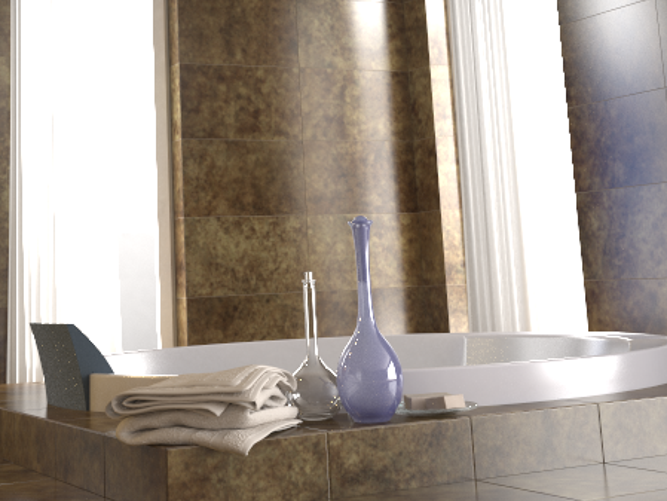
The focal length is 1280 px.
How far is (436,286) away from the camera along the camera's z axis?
6.44 m

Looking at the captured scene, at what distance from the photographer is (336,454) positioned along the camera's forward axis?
2.61 metres

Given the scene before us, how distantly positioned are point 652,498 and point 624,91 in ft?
9.80

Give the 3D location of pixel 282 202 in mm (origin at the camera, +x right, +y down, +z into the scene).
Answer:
(-241, -231, 6179)

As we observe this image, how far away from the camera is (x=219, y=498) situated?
8.14 ft

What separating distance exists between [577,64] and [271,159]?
1.55 m

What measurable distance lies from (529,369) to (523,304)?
277 cm

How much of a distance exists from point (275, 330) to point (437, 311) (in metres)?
0.84

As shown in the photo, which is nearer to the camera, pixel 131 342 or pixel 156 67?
pixel 156 67

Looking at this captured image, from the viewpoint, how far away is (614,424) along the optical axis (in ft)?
9.65

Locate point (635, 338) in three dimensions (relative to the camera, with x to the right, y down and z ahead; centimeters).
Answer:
(85, 23, 382)

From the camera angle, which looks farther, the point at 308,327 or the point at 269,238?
the point at 269,238

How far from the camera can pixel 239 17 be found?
6102 mm

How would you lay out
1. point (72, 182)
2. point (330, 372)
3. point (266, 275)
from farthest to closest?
1. point (266, 275)
2. point (72, 182)
3. point (330, 372)

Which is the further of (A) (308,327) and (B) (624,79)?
(B) (624,79)

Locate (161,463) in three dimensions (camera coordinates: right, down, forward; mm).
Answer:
(-317, 377, 2453)

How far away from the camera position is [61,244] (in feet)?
18.4

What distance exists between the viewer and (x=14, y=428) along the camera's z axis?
3.31 m

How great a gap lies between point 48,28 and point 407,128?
1924mm

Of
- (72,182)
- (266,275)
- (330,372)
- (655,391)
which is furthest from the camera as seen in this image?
(266,275)

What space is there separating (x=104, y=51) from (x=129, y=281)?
3006 mm

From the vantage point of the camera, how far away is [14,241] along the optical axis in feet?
18.0

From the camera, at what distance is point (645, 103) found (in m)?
5.10
